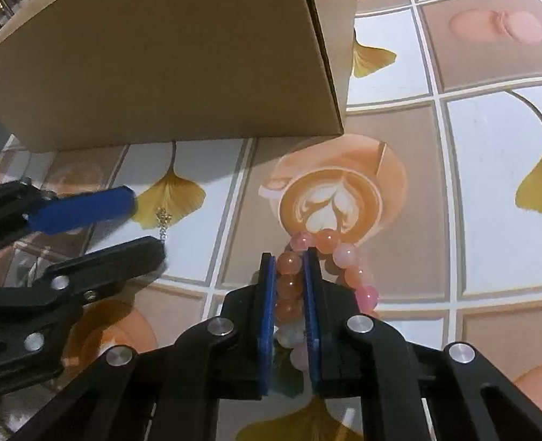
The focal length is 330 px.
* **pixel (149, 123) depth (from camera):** 17.9 centimeters
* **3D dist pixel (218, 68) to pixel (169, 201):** 7.8 centimeters
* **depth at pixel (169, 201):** 17.3 centimeters
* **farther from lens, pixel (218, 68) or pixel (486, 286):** Pixel (218, 68)
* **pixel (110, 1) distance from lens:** 9.8 centimeters
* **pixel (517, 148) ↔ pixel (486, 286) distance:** 5.9 centimeters
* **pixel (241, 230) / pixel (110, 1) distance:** 11.5 centimeters
